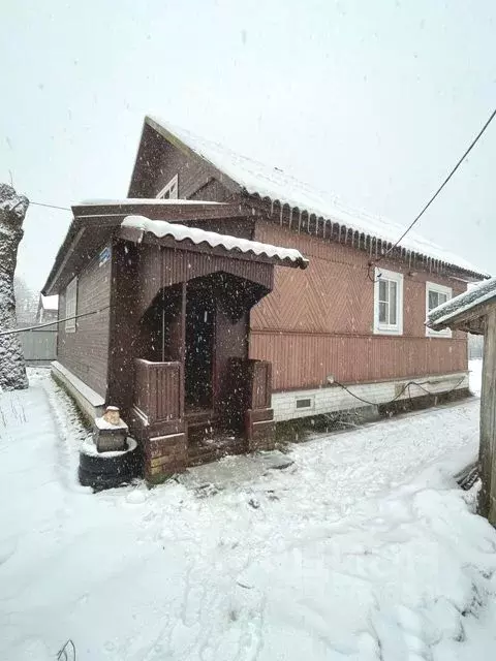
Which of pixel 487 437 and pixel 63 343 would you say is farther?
pixel 63 343

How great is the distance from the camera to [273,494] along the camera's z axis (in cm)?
410

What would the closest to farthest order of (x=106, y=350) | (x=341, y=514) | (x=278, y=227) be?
(x=341, y=514), (x=106, y=350), (x=278, y=227)

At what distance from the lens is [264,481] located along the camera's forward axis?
4410mm

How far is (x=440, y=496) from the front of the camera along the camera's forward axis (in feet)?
12.9

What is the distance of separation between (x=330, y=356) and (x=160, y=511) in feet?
16.6

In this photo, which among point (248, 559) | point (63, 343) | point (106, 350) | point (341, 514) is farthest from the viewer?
point (63, 343)

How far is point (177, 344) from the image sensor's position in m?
4.91

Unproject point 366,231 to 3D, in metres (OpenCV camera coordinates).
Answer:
(2.65, -2.21, 7.68)

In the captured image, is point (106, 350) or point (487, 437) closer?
point (487, 437)

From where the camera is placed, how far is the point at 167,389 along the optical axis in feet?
14.7

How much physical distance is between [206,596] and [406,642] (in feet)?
4.58

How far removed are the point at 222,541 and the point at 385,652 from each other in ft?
4.94

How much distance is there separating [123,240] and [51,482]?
11.8 feet

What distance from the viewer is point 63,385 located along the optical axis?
11602 millimetres

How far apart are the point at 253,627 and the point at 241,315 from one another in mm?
4430

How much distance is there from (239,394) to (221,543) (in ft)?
9.56

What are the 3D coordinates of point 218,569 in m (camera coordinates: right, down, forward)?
(-0.25, 1.99, 2.86)

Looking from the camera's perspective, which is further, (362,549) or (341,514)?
(341,514)

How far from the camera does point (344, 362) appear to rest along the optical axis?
795cm

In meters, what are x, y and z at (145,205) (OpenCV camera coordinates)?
(-1.47, -1.80, 4.91)

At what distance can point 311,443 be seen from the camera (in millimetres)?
6145

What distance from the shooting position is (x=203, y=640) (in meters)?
2.22
